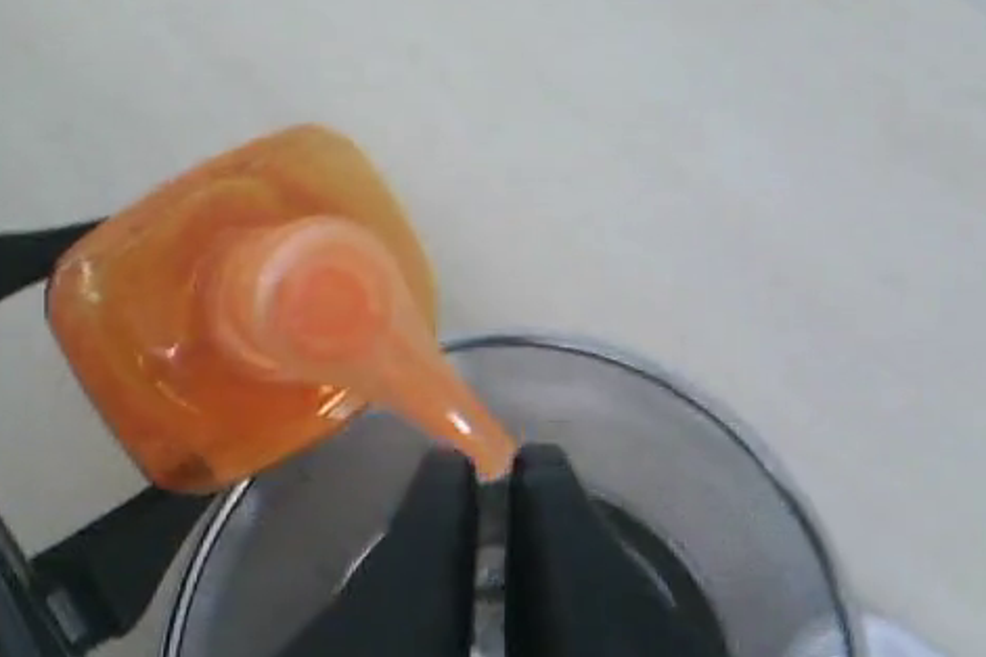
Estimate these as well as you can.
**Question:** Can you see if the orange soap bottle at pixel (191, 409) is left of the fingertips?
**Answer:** Yes

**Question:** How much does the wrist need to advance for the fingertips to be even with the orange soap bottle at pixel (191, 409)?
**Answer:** ~114 mm

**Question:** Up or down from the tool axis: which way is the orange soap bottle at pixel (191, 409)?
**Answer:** Down

